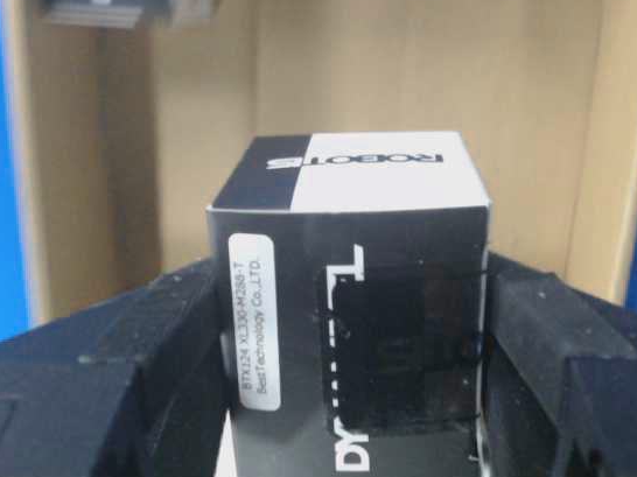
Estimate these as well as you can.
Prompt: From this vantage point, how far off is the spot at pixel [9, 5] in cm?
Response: 26.4 centimetres.

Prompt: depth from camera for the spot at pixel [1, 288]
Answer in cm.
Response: 37.2 centimetres.

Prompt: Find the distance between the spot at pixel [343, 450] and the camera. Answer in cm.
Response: 13.8 centimetres.

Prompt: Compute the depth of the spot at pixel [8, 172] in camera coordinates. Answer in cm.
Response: 35.2 centimetres.

